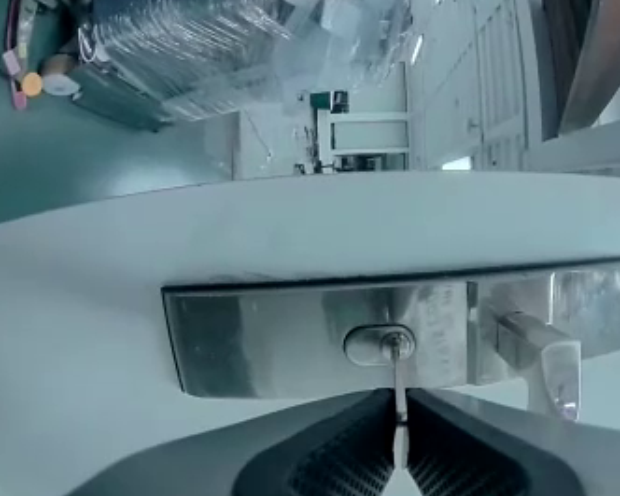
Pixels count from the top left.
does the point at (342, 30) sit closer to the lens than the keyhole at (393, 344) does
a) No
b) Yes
a) No

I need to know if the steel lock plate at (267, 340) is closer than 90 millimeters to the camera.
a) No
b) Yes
a) No

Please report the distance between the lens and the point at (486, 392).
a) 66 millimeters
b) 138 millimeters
b) 138 millimeters

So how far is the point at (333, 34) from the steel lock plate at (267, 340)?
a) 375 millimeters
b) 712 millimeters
b) 712 millimeters

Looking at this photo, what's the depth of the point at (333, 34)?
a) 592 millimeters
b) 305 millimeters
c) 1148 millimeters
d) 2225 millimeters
a) 592 millimeters

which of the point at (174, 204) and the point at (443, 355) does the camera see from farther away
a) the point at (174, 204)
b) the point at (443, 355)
a) the point at (174, 204)

